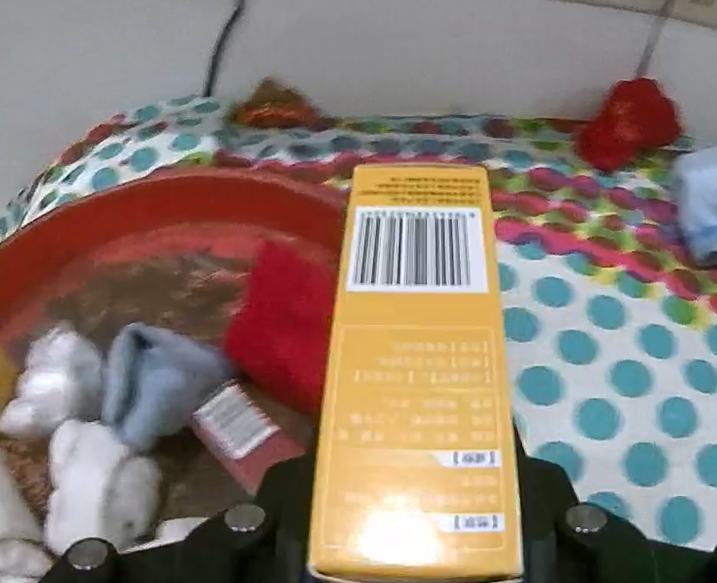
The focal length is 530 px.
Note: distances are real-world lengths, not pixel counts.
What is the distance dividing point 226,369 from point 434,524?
0.613 ft

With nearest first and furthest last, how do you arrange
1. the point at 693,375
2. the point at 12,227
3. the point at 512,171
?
the point at 693,375, the point at 512,171, the point at 12,227

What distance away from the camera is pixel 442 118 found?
0.432 m

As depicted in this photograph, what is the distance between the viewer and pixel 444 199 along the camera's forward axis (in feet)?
0.348

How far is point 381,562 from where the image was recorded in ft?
0.217

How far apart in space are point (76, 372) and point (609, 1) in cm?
44.1

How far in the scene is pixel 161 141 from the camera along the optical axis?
1.272 feet

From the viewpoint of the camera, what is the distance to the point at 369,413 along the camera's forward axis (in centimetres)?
8.0

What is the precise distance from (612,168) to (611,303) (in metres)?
0.137

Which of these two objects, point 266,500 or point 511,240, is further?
point 511,240

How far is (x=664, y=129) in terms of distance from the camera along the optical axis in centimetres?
36.3

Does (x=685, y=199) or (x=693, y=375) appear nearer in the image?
(x=693, y=375)

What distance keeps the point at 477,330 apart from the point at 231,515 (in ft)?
0.169

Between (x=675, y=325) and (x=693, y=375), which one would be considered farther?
(x=675, y=325)

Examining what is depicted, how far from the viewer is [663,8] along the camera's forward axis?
326 mm

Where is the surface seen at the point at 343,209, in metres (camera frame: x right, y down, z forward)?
(-0.009, -0.046, 0.295)

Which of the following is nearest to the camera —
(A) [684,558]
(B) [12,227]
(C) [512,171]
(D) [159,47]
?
(A) [684,558]

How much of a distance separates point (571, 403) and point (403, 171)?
181 mm

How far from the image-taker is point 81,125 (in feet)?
1.564

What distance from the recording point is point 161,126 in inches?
15.86

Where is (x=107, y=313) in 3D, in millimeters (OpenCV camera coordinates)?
(-155, 14, 301)

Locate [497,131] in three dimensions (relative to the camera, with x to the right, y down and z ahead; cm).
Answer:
(11.4, -13.4, 41.4)

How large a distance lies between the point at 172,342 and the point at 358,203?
0.460 feet
